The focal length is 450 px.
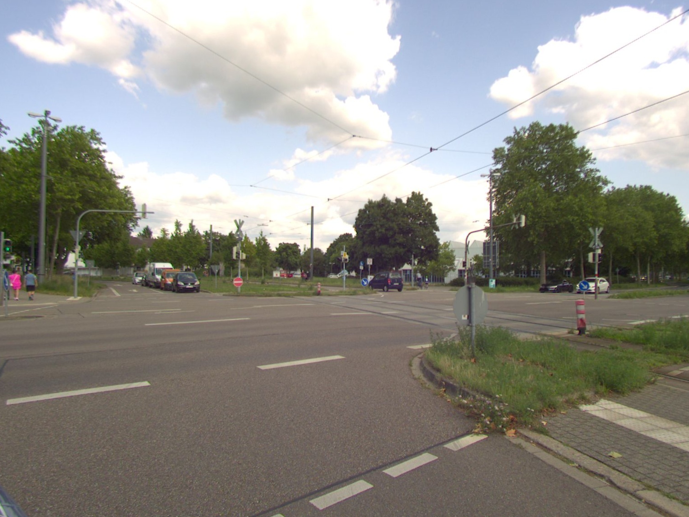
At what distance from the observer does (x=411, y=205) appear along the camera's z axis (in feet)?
210

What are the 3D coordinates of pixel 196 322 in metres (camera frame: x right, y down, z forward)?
(-4.23, 1.80, 13.03)

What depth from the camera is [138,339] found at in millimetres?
9740

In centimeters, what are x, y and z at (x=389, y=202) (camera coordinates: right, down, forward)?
(653, -782, 6527)

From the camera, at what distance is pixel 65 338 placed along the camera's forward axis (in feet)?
32.6

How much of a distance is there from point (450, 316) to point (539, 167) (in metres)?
40.8

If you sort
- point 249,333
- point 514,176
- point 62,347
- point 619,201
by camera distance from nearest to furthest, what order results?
point 62,347 < point 249,333 < point 514,176 < point 619,201

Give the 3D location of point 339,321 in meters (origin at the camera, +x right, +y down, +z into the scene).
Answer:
(-0.14, 1.80, 13.37)

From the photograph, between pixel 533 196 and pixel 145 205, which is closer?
pixel 145 205

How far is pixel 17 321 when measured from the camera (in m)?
13.5

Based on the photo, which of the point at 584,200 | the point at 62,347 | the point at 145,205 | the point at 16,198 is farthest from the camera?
the point at 584,200

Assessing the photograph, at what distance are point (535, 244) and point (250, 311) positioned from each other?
48110mm

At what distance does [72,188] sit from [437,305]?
29.0 m

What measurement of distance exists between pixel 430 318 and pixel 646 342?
22.0 ft

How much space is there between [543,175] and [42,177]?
46.6 meters

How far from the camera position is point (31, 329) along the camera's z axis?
11470mm

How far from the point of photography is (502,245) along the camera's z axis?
55330 mm

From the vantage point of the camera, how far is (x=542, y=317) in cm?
1562

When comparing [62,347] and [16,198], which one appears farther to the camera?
[16,198]

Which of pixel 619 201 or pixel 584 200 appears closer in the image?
pixel 584 200

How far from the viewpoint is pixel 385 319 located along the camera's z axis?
14.3 m

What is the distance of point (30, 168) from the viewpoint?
35.6 metres

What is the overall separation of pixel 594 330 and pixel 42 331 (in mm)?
13684
